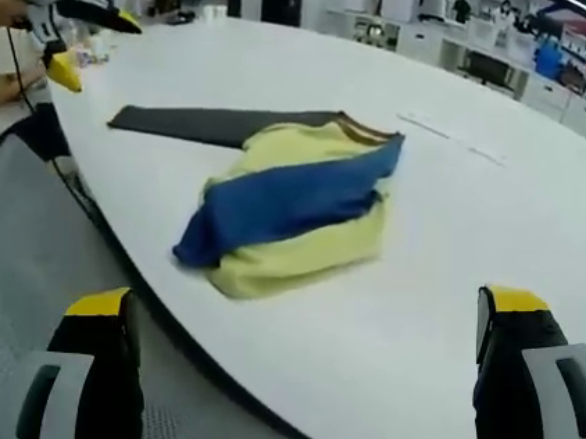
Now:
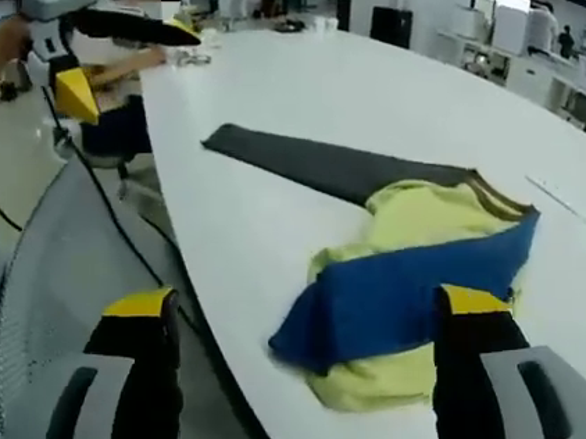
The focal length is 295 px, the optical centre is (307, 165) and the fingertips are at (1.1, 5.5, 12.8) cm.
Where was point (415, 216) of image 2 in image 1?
[283, 148]
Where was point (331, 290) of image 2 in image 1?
[213, 202]
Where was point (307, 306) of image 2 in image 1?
[198, 218]
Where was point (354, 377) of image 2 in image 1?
[242, 264]
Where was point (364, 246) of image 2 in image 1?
[238, 171]
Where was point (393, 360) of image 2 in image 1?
[274, 248]
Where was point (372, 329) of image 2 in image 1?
[251, 225]
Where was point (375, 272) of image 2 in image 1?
[249, 187]
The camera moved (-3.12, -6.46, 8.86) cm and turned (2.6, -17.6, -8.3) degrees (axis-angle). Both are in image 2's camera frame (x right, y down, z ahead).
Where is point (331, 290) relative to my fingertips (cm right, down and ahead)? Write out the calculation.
Same point in image 1: (213, 202)
Lens distortion: too large to triangulate
Depth ≈ 24.6 cm
Right of the camera ≈ 2.2 cm
Down from the camera ≈ 11.2 cm
From the fingertips = (right, down, depth) − fingertips = (2.2, 11.2, 24.6) − (1.1, 5.5, 12.8) = (1.1, 5.7, 11.8) cm
Between the fingers? no
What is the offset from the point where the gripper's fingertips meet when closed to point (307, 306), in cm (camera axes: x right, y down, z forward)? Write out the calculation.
Same point in image 1: (198, 218)
Lens distortion: too large to triangulate
Depth ≈ 25.2 cm
Right of the camera ≈ 0.0 cm
Down from the camera ≈ 13.1 cm
From the fingertips = (right, down, depth) − fingertips = (0.0, 13.1, 25.2) − (1.1, 5.5, 12.8) = (-1.1, 7.6, 12.4) cm
Between the fingers? no
